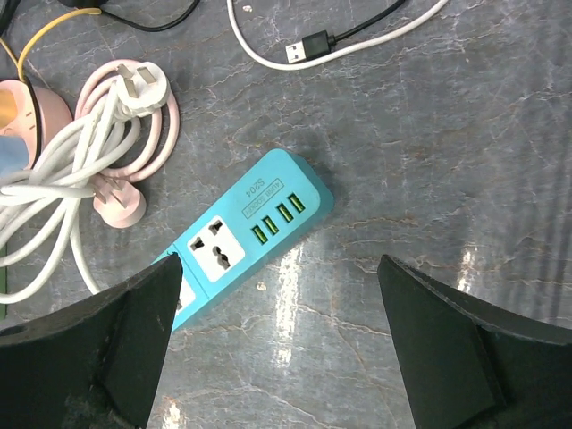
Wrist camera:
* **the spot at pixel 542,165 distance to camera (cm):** 19.0
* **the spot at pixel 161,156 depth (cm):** 27.5
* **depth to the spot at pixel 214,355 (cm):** 26.9
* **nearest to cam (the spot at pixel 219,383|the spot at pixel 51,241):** spot at pixel 219,383
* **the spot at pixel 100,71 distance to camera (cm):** 29.7
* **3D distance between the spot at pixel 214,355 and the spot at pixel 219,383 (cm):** 2.2
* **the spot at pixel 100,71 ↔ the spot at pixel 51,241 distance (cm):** 16.7
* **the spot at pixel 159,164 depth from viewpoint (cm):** 27.8
